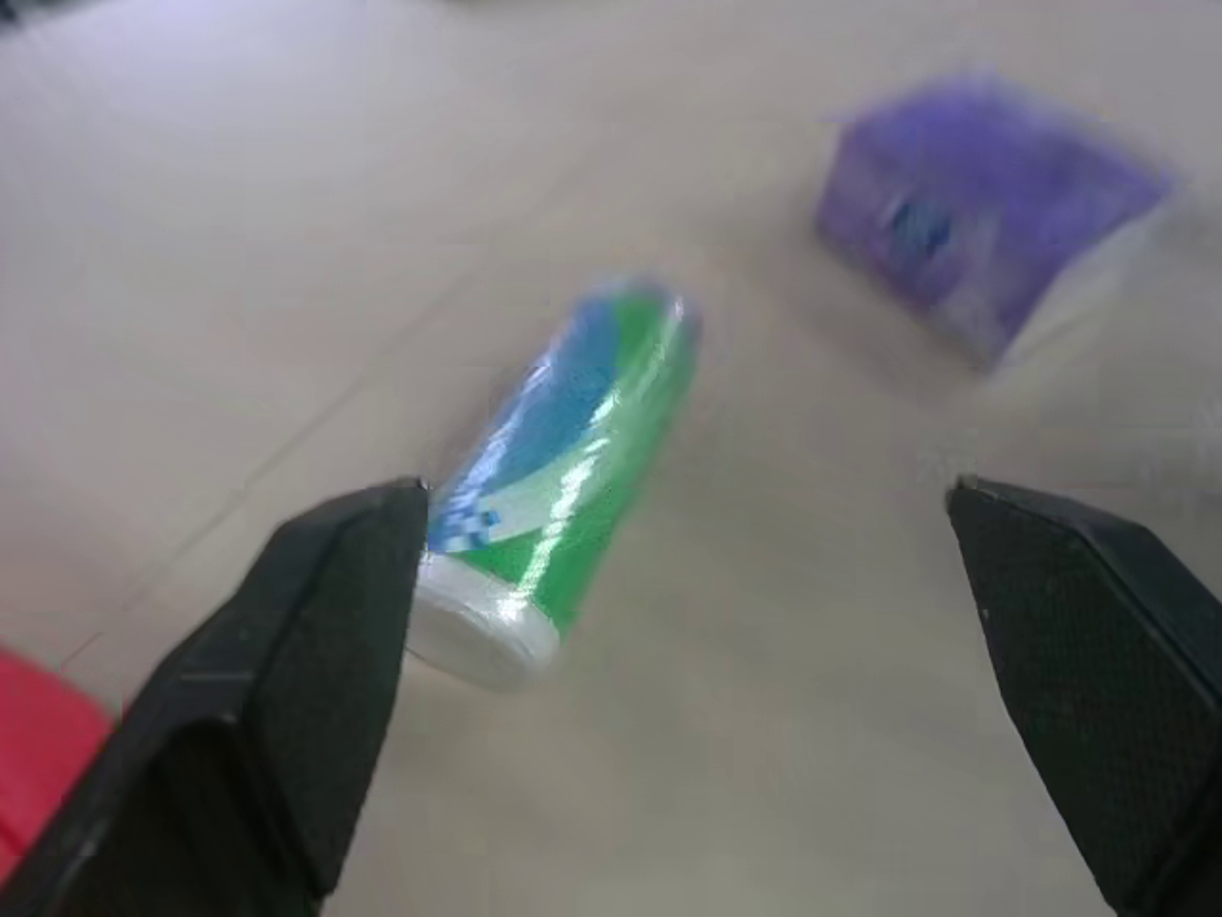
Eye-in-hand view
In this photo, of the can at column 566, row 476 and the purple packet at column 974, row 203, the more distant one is the purple packet.
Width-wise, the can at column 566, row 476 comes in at 5cm.
